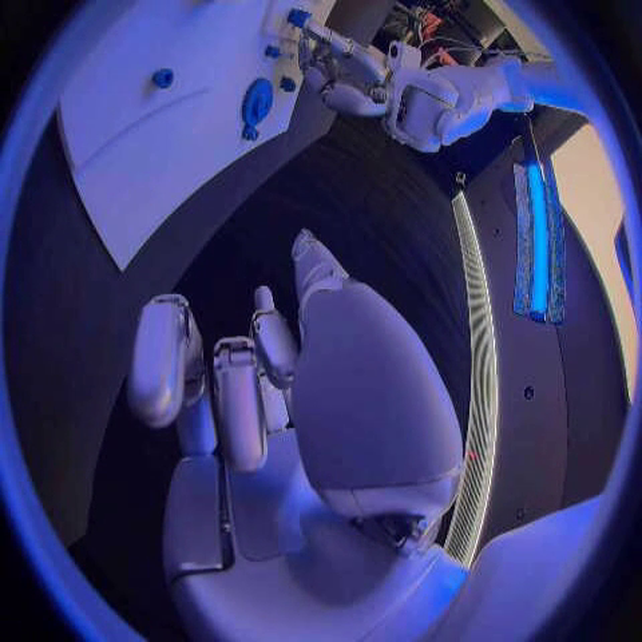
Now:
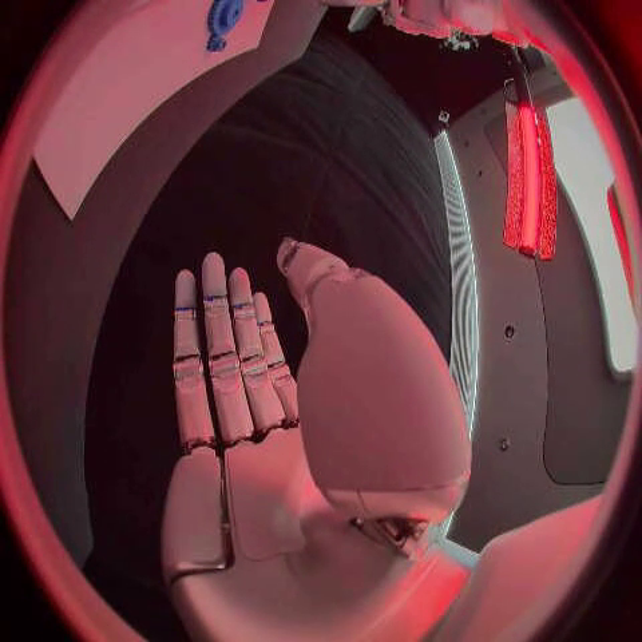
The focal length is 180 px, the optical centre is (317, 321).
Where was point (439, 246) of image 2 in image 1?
[458, 311]
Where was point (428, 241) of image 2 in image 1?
[447, 305]
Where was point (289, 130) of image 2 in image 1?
[316, 198]
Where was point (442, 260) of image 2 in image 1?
[461, 324]
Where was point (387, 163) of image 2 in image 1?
[406, 230]
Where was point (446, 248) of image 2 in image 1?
[465, 311]
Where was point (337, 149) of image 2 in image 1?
[360, 217]
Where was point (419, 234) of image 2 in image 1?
[437, 299]
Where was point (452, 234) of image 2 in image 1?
[471, 296]
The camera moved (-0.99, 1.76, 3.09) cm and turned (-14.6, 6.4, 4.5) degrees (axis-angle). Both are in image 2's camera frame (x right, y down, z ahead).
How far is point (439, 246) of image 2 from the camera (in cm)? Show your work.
Same point in image 1: (458, 311)
Lens distortion: too large to triangulate
Depth: about 126.1 cm
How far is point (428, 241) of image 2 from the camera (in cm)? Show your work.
Same point in image 1: (447, 305)
Lens distortion: too large to triangulate
Depth: about 118.0 cm
